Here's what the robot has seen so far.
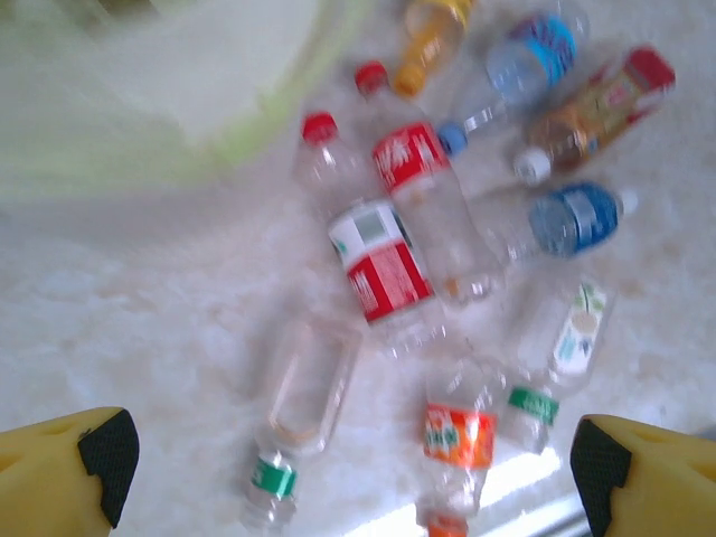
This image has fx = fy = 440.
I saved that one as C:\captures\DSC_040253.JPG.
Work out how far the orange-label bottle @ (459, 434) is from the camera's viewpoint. 340 millimeters
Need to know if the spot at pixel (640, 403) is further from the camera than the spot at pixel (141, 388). yes
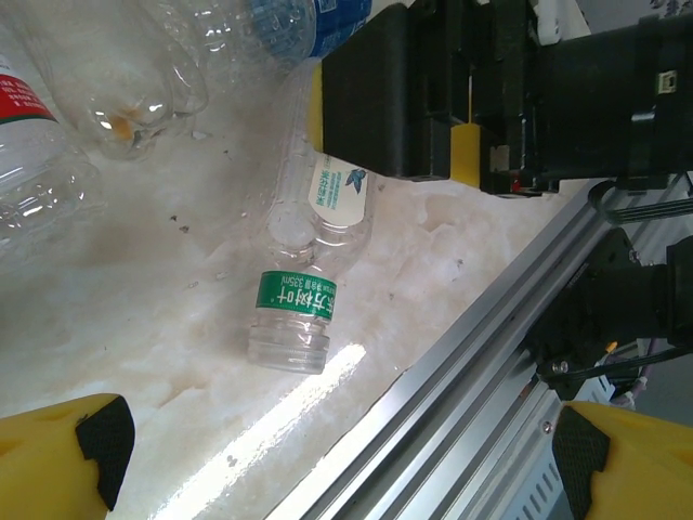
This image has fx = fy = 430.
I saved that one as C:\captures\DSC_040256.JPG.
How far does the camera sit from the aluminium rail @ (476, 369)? 323 millimeters
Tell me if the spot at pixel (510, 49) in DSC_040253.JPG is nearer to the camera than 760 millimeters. yes
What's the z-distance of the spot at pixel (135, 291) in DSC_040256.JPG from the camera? 212 millimeters
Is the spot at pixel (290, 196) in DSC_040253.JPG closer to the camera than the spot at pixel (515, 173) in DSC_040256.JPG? no
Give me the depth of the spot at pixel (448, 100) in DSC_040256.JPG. 145 millimeters
